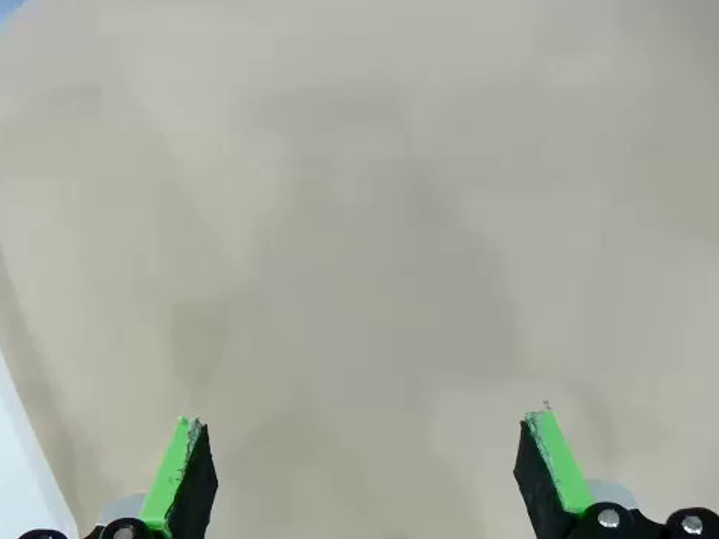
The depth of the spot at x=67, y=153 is 281 mm.
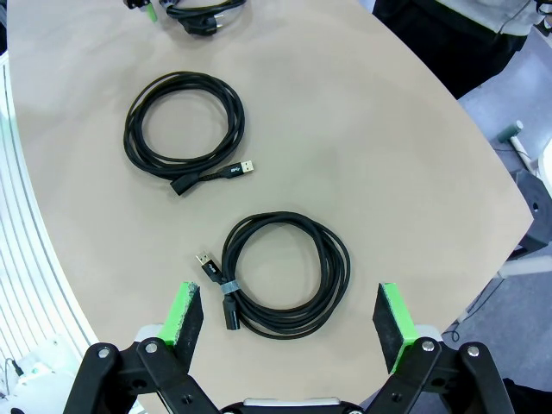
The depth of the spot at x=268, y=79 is 393 mm.
